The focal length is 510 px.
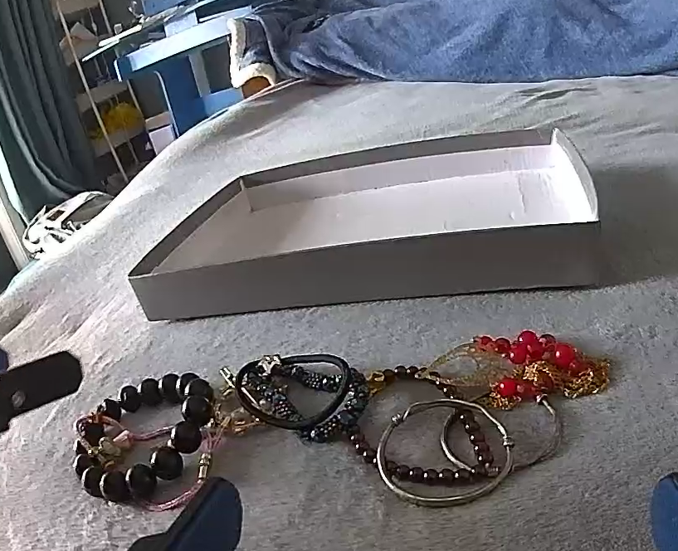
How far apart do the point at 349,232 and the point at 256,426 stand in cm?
19.2

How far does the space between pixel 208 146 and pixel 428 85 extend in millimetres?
447

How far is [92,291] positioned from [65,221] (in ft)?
4.57

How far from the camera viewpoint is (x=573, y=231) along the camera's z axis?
232 millimetres

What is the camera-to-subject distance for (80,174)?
2031mm

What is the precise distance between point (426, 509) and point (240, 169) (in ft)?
1.91

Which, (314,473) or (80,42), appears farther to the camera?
(80,42)

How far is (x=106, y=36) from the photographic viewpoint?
2.04 meters

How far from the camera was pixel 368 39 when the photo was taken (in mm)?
1081

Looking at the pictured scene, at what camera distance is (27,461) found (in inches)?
9.62

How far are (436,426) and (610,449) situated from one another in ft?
0.23

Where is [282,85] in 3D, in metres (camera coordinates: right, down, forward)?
(-0.141, -0.432, 1.105)

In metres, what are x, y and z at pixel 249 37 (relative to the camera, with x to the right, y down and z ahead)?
(-0.235, -0.571, 1.128)

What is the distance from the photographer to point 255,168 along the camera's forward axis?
65.6cm

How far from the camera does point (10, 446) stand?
0.861ft

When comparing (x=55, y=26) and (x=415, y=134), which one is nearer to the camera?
(x=415, y=134)

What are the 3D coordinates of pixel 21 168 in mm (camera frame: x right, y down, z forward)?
(-1306, -464, 1759)

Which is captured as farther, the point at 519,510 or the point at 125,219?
the point at 125,219

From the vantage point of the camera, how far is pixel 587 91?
0.67 metres

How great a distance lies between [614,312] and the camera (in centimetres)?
22.2

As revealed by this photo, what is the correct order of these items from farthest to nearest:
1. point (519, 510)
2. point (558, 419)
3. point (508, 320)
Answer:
point (508, 320)
point (558, 419)
point (519, 510)

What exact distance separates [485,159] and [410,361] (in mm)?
242

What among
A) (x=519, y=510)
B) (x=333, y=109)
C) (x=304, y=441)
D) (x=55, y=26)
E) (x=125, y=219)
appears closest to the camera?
(x=519, y=510)
